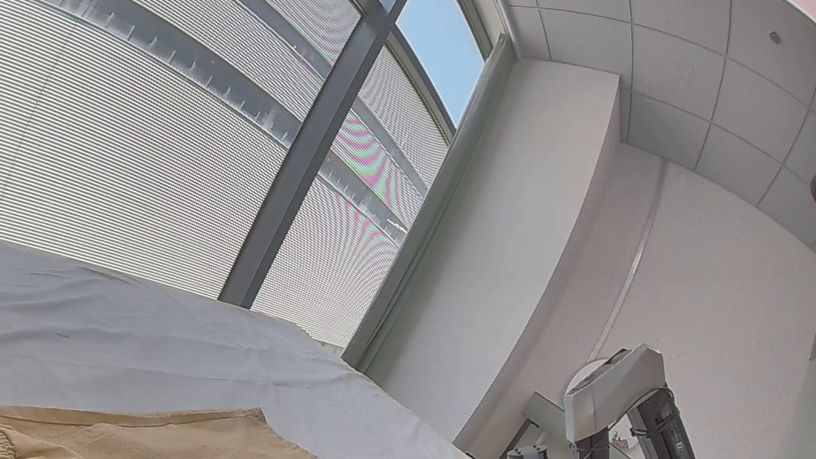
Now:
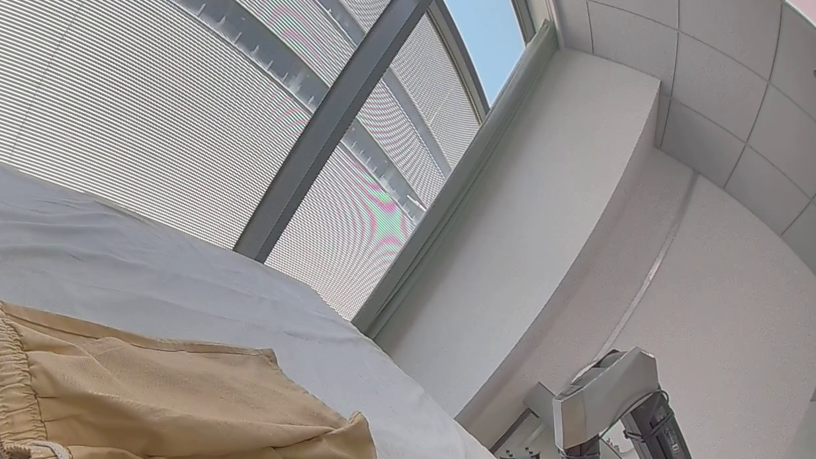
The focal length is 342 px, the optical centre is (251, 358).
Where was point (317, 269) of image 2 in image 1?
[308, 300]
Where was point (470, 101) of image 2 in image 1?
[436, 123]
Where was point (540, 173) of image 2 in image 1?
[511, 186]
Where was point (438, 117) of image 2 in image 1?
[408, 140]
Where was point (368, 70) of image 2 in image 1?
[337, 101]
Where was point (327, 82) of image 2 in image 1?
[299, 117]
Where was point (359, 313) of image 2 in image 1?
[349, 345]
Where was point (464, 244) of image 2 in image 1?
[445, 266]
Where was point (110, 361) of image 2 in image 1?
[100, 450]
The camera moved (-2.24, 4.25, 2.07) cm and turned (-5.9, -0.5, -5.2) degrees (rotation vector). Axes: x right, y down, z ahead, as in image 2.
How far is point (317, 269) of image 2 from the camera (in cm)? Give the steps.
In image 1: (308, 300)
Lens distortion: small
Without the rotation = (308, 300) rotated by (5.9, 0.5, 5.2) degrees = (319, 269)
Shift in x = 319 - 317 = 2 px, too small to triangulate
Estimated depth ≈ 181.1 cm
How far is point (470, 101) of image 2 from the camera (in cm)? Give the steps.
In image 1: (436, 123)
Lens distortion: too large to triangulate
Estimated depth ≈ 160.8 cm
